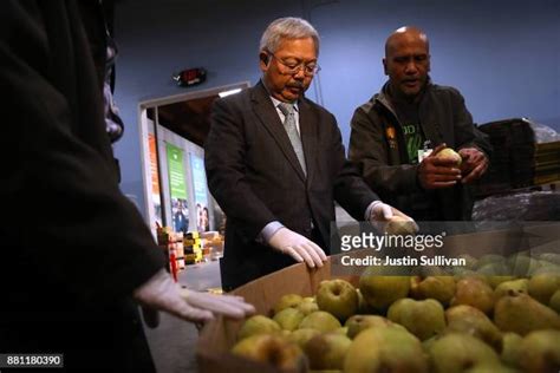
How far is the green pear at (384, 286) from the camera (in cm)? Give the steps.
Edge pixels: (359, 288), (410, 288)
Actual size ~ 9.5 cm
Apparent size = 410 - 359 = 51 px
Focal length ~ 480 px
Depth = focal length * actual size / apparent size = 480 * 9.5 / 51 = 89.4 cm
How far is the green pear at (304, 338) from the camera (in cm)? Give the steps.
Edge pixels: (298, 345), (317, 329)
Actual size ~ 3.7 cm
Apparent size = sqrt((317 - 298)**2 + (345 - 329)**2) = 25 px
Depth = focal length * actual size / apparent size = 480 * 3.7 / 25 = 71.0 cm
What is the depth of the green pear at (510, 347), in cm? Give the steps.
Edge pixels: (513, 332), (507, 364)
Actual size ~ 4.2 cm
Apparent size = sqrt((513 - 507)**2 + (364 - 332)**2) = 33 px
Depth = focal length * actual size / apparent size = 480 * 4.2 / 33 = 61.1 cm
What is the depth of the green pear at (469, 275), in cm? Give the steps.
Edge pixels: (453, 272), (487, 277)
Actual size ~ 6.8 cm
Apparent size = sqrt((487 - 453)**2 + (277 - 272)**2) = 34 px
Depth = focal length * actual size / apparent size = 480 * 6.8 / 34 = 96.0 cm
